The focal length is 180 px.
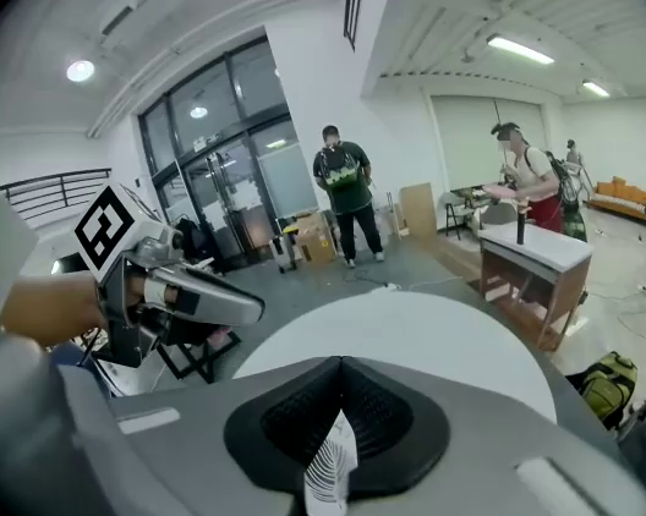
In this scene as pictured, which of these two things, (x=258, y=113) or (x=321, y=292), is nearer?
(x=321, y=292)

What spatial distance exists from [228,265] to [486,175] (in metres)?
5.86

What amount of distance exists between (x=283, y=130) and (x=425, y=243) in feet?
10.20

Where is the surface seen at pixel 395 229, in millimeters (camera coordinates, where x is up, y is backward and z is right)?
(480, -2876, 1189)

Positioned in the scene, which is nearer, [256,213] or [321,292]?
[321,292]

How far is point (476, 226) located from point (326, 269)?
2.42m

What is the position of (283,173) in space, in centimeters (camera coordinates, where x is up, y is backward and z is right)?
(156.8, -326.0, -75.2)

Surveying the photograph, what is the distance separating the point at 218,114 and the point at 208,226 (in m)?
2.28

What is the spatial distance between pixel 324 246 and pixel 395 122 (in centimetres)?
241.5

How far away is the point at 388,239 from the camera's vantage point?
9.679 feet

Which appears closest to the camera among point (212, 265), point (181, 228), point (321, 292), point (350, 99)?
point (321, 292)

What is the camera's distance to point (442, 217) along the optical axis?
305.2 cm

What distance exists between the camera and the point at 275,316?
183.7 centimetres

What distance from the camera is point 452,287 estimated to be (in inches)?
49.84

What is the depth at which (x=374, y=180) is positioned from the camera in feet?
9.62

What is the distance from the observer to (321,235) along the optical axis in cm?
265.6

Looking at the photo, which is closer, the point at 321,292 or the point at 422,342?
the point at 422,342

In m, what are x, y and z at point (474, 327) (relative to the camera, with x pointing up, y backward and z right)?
(-0.119, -0.245, 0.256)

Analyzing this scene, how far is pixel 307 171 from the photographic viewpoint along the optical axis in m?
3.21

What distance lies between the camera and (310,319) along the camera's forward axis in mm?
425

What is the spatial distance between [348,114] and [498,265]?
3038 millimetres

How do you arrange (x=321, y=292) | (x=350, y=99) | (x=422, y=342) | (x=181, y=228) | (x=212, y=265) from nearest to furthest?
1. (x=422, y=342)
2. (x=321, y=292)
3. (x=350, y=99)
4. (x=181, y=228)
5. (x=212, y=265)

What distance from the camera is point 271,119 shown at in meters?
2.85
